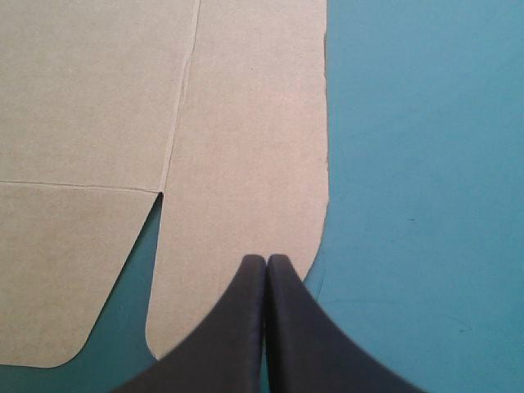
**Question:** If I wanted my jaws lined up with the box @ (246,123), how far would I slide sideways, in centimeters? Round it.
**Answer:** Left by 1 centimeter.

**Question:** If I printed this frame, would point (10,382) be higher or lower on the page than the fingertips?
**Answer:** Point (10,382) is lower in the frame.

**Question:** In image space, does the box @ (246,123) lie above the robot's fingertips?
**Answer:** Yes.

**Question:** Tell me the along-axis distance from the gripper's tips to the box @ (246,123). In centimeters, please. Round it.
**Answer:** Around 15 centimeters.

